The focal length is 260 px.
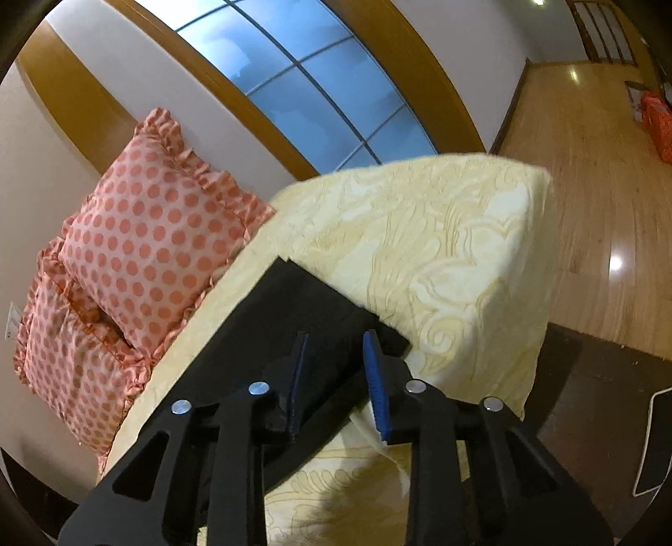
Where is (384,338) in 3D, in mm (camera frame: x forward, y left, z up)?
(130, -27, -34)

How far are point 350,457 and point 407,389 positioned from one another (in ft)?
0.192

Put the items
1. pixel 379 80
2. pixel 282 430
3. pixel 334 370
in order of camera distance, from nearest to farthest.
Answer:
pixel 282 430
pixel 334 370
pixel 379 80

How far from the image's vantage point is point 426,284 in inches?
5.54

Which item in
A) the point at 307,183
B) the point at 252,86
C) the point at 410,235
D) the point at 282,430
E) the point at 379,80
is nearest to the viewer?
the point at 282,430

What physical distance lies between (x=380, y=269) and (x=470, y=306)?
73 millimetres

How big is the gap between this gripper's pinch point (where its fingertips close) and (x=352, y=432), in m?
0.047

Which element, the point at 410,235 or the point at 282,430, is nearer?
the point at 282,430

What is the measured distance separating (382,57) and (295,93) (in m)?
0.578

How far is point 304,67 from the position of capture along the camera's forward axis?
95.8 centimetres

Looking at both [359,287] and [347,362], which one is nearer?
[347,362]

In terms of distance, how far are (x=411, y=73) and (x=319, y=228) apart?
1356 millimetres

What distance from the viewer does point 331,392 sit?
12.5cm

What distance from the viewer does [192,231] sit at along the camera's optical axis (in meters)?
0.435

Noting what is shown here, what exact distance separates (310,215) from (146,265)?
34.2cm

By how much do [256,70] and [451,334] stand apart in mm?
1252

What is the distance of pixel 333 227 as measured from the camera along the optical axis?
0.261 metres

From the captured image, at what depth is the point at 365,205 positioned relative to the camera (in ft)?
0.810

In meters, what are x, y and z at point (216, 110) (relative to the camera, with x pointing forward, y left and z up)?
(0.565, 0.322, 0.450)

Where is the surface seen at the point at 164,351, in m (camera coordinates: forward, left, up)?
(0.436, 0.344, -0.162)

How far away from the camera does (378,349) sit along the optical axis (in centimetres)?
10.1

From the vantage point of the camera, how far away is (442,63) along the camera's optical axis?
96.2cm

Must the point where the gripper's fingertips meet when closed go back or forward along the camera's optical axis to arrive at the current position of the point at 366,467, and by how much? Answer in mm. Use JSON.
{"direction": "back", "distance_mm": 35}

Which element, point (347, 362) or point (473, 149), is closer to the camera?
point (347, 362)

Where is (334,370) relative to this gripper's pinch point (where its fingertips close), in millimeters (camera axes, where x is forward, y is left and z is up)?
(4, 0, -16)

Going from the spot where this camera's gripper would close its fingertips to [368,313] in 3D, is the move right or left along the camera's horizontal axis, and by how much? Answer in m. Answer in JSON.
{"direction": "right", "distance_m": 0.020}

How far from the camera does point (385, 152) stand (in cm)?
130.1
